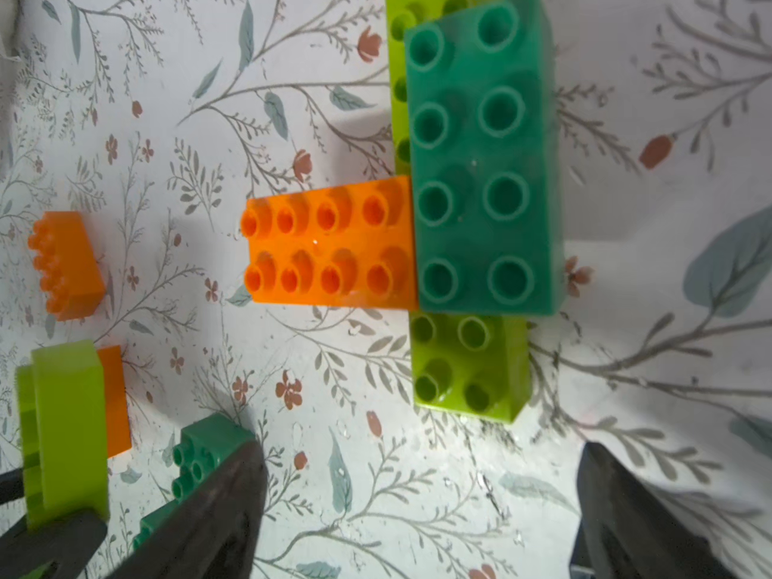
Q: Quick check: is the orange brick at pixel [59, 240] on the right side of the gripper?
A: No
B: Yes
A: A: No
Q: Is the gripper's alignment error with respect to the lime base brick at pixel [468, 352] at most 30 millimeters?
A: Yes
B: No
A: A: Yes
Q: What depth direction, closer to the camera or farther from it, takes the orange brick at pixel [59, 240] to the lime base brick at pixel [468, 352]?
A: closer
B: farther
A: A: closer
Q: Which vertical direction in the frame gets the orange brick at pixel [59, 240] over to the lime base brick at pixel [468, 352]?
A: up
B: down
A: B: down
